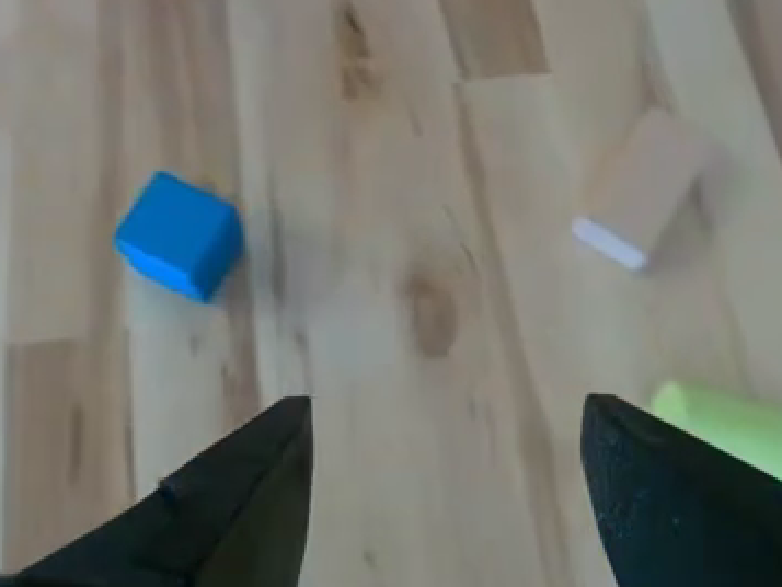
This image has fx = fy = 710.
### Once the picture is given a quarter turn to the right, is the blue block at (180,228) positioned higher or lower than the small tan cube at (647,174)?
higher

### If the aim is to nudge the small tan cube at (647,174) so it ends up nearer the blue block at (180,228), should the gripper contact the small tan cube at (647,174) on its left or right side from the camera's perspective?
right

